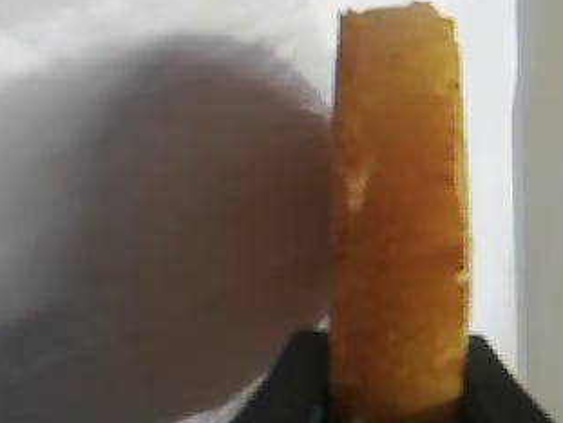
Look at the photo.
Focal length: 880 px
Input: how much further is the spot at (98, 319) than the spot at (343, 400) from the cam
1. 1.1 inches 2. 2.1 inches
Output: 2
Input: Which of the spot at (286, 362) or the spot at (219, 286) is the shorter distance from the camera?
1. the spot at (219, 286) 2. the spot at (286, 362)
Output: 2
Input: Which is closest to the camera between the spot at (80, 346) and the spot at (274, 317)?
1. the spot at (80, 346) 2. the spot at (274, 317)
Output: 1
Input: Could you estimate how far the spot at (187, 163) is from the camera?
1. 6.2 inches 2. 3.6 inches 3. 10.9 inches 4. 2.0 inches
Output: 1
